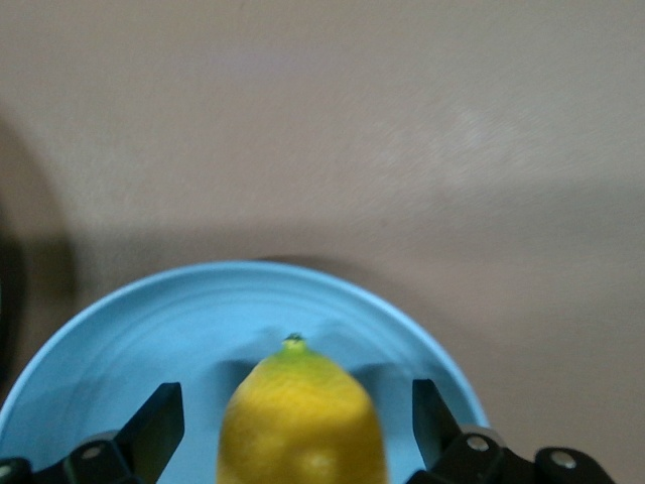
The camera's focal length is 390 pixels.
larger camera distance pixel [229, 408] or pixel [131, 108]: Pixel [131, 108].
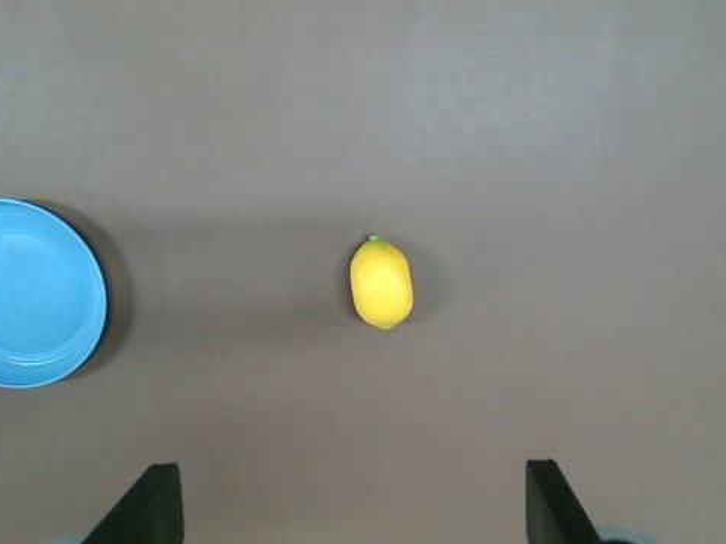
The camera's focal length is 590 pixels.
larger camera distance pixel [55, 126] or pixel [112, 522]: Pixel [55, 126].
